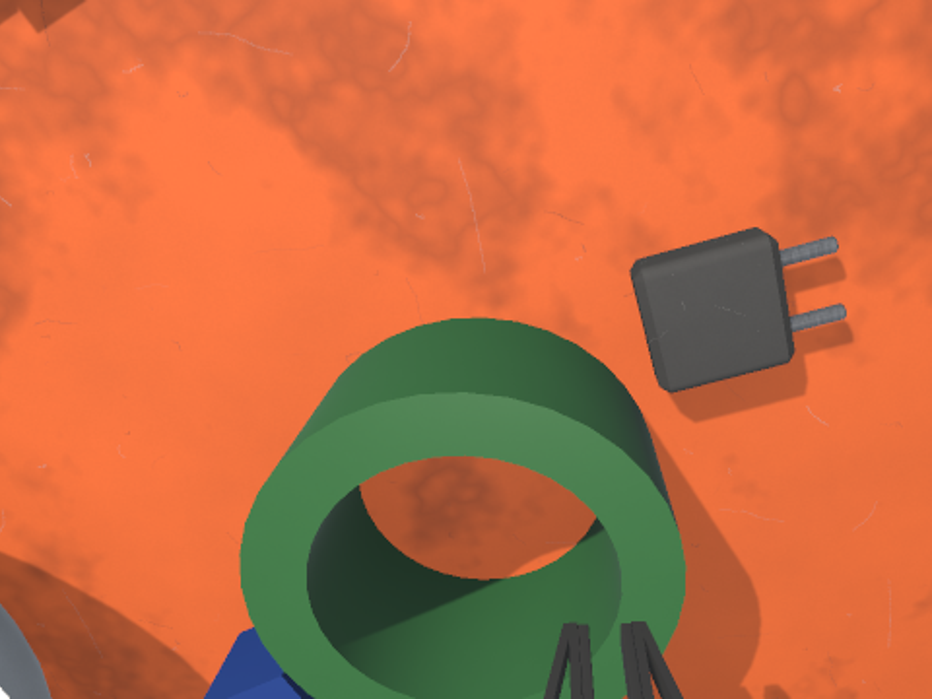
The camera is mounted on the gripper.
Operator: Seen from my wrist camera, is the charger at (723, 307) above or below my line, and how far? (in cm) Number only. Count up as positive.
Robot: 4.7
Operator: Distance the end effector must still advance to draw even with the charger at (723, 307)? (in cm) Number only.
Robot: 6.1
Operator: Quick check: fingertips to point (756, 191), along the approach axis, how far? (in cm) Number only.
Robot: 7.4
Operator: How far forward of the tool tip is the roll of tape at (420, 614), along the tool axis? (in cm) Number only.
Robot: 5.6
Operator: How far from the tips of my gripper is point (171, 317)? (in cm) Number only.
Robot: 14.3
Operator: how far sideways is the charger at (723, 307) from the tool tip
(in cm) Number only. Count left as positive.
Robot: -3.4
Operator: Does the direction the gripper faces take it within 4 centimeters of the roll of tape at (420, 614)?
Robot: no
